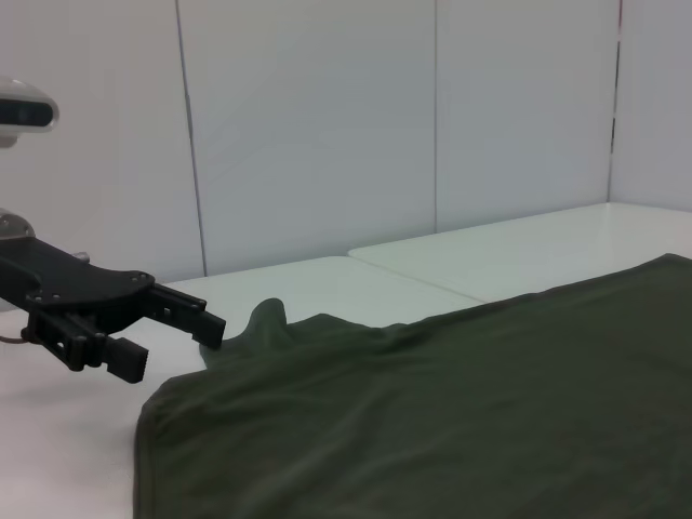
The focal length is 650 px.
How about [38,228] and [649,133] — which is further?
[649,133]

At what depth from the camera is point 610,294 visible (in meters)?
0.703

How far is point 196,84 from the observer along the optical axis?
2.662ft

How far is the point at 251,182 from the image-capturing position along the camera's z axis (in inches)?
34.59

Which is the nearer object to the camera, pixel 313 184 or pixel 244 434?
pixel 244 434

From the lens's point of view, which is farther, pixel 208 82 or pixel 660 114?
pixel 660 114

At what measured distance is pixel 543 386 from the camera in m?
0.492

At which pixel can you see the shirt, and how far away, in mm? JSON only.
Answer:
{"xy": [454, 411], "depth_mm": 458}

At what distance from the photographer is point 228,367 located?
0.534m

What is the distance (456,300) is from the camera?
71.4 cm

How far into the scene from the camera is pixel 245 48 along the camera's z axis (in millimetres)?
835

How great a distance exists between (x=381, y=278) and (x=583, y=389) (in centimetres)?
35.8

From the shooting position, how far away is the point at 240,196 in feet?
2.869

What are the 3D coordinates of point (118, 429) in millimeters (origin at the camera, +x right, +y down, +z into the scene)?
(-162, 117, 458)

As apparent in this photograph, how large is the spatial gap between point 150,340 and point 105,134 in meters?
0.281

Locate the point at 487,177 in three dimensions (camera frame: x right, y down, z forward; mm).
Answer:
(226, -139, 1100)

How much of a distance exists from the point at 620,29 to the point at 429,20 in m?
0.414

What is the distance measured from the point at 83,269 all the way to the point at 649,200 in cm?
102.8
